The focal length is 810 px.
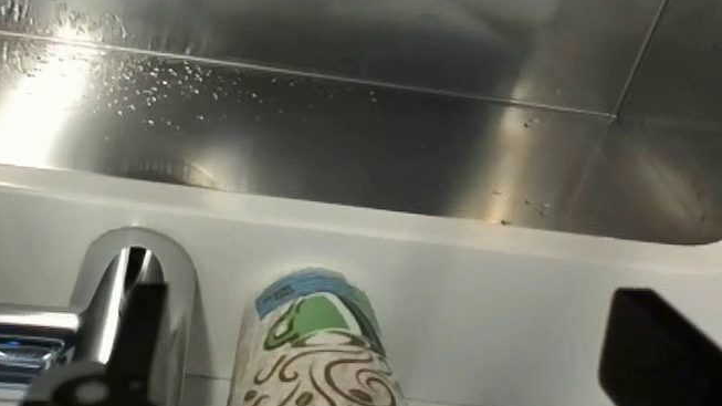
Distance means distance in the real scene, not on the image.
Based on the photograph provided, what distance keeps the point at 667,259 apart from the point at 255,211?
0.644ft

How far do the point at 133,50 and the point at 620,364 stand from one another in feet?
1.330

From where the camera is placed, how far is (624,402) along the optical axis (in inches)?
6.31

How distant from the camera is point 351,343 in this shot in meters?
0.321

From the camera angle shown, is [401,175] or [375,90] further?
[375,90]

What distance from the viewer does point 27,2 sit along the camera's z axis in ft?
1.545

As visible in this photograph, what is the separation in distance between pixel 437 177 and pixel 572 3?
146 millimetres

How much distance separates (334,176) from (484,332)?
0.419ft

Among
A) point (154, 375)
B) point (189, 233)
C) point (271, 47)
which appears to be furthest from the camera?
point (271, 47)

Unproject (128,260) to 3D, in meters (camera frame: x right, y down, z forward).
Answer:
(-0.100, 0.025, 0.339)

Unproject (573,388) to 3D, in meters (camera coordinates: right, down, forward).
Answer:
(0.104, 0.093, 0.424)

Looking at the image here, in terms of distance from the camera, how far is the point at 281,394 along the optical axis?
0.291 metres

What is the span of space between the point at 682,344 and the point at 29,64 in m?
0.426

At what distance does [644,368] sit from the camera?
15.3 cm

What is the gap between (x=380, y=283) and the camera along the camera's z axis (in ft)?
1.234

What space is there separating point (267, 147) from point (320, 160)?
3.2cm

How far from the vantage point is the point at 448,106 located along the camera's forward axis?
540 millimetres

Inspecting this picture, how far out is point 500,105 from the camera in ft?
1.825

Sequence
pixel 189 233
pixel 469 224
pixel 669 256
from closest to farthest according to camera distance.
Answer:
1. pixel 189 233
2. pixel 469 224
3. pixel 669 256

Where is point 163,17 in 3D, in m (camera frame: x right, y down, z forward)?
(-0.122, -0.115, 0.490)

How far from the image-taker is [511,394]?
1.377 feet

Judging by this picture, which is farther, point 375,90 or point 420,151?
point 375,90

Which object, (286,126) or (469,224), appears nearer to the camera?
(469,224)
